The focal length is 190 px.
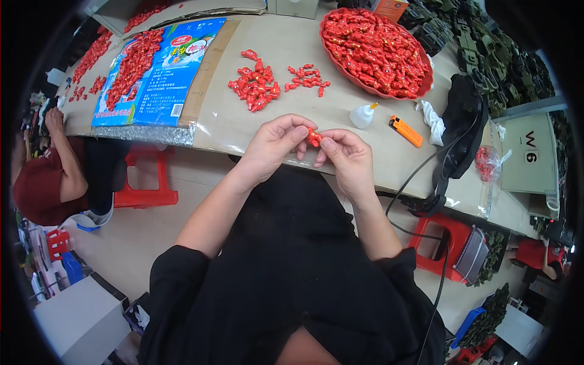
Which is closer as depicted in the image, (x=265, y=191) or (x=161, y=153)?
(x=265, y=191)

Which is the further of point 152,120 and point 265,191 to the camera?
point 265,191

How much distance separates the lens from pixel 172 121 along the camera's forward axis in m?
0.274

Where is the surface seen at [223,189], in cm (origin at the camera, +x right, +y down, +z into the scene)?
(-10.6, -1.3, 26.0)

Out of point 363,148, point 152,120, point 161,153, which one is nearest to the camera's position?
point 363,148

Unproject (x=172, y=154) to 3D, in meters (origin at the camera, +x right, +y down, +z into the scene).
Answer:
(-0.764, -0.272, 0.952)

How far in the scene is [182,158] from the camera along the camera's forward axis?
97.9 centimetres

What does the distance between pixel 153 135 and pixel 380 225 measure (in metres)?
0.469

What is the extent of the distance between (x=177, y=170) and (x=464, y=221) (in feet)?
6.010

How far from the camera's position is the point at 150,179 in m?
1.051

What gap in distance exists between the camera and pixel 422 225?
3.100ft

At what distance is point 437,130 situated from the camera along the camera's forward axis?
26.5 cm

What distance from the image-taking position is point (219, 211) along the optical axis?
0.268m

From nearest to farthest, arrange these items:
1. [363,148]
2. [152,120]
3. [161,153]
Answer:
[363,148] → [152,120] → [161,153]

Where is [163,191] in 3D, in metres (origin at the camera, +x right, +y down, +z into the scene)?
(-0.796, -0.039, 0.923)

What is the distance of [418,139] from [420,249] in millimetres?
1016

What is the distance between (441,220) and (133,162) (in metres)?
2.196

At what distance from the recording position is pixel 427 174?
30.5 cm

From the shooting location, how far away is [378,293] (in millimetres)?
192

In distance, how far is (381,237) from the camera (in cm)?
29.4

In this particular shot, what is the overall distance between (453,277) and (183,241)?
114.2cm

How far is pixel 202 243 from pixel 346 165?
0.827 ft
